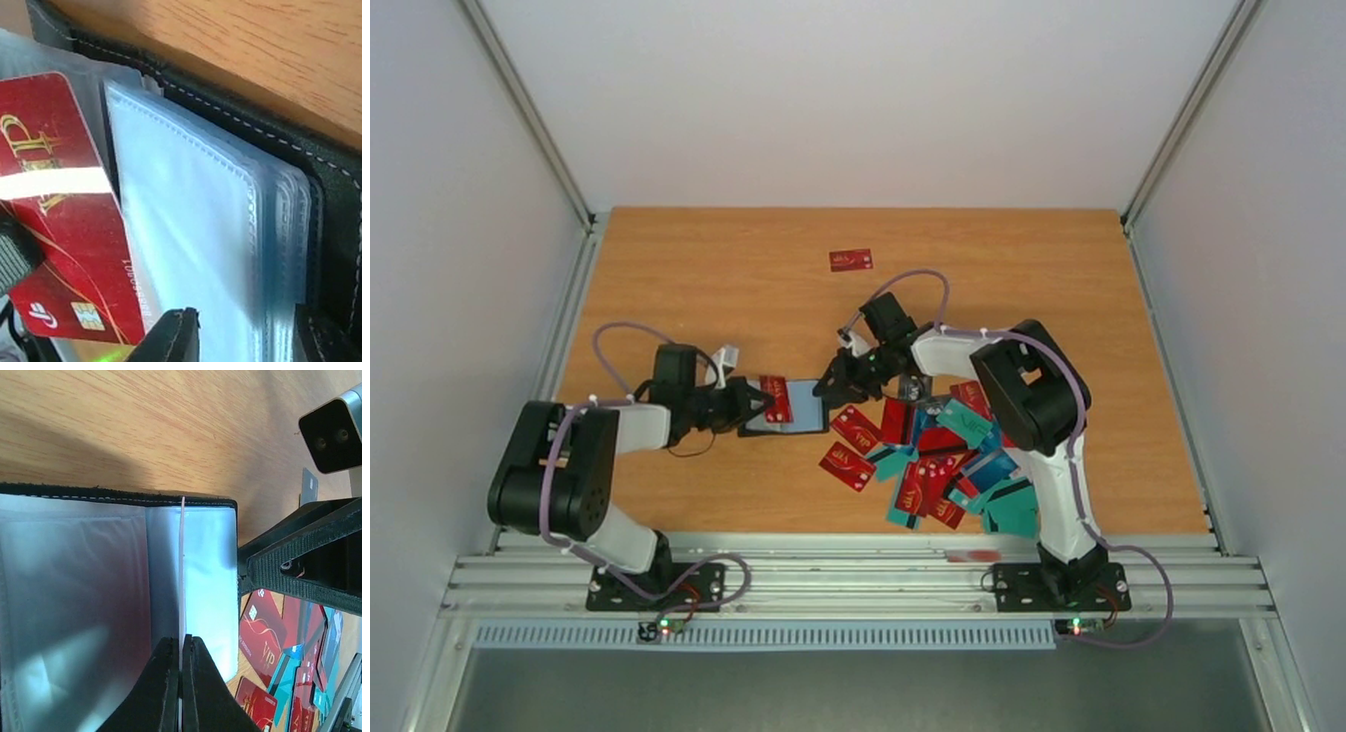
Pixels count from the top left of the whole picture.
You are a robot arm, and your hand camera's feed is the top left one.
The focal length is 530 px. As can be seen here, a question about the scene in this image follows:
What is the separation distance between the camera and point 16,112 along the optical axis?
0.432ft

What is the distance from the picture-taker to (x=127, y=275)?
0.15 meters

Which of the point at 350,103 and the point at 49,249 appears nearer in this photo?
the point at 350,103

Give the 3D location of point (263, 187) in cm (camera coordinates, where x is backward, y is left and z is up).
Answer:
(-8.2, -1.3, -0.1)

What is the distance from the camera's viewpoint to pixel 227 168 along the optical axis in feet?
0.29

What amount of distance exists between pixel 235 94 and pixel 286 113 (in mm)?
14

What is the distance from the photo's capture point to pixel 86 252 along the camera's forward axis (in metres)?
0.15

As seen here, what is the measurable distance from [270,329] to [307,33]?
0.05 meters

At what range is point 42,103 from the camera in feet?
0.42

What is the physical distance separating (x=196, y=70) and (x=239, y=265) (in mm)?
41

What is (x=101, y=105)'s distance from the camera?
13.1 cm

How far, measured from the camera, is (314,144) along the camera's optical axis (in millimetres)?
78

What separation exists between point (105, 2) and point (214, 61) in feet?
0.16

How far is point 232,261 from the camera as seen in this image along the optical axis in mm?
96

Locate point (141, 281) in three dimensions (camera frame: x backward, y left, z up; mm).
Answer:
(-147, 10, -27)

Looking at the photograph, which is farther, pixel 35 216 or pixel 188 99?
pixel 35 216

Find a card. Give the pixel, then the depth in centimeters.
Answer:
(42, 195), 14.3 centimeters

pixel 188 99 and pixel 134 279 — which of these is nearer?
pixel 188 99

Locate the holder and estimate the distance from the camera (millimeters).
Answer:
[354, 221], 75 millimeters
